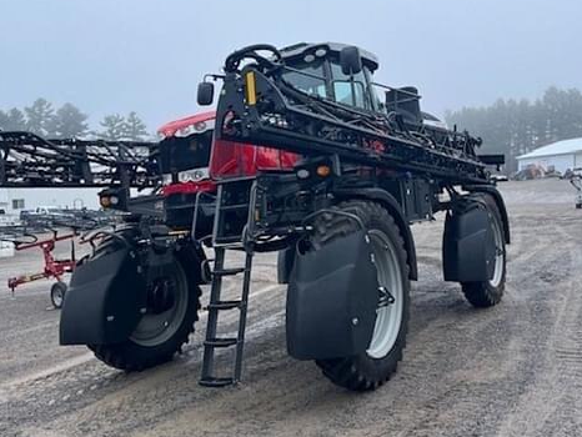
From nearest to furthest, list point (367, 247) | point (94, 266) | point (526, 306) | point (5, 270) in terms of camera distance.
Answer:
point (367, 247) → point (94, 266) → point (526, 306) → point (5, 270)

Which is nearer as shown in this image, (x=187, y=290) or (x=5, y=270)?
(x=187, y=290)

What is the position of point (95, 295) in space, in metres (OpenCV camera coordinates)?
(-1.68, 0.66, 6.08)

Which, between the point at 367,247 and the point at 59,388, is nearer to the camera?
the point at 367,247

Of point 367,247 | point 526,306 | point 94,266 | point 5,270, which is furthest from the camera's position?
point 5,270

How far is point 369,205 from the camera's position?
585cm

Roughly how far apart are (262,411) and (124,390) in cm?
148

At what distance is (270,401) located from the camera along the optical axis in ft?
18.3

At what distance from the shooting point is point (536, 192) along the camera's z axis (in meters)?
50.4

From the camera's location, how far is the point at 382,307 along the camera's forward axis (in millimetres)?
5961

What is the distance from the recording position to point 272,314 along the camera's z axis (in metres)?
9.57

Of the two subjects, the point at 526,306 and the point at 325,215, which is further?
the point at 526,306

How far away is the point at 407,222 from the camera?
279 inches

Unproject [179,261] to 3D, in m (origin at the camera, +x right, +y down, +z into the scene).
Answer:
(-1.12, 0.43, 7.06)

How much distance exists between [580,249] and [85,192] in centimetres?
4996

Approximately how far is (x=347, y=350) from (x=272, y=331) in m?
3.47

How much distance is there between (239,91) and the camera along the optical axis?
5.13 metres

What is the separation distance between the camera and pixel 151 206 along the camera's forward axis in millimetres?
6825

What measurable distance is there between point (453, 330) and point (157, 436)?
13.1ft

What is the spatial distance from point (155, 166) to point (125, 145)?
386mm

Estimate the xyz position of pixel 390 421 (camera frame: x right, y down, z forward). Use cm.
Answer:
(69, 142, 493)

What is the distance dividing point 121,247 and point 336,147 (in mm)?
2155

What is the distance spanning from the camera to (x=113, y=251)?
6322 millimetres
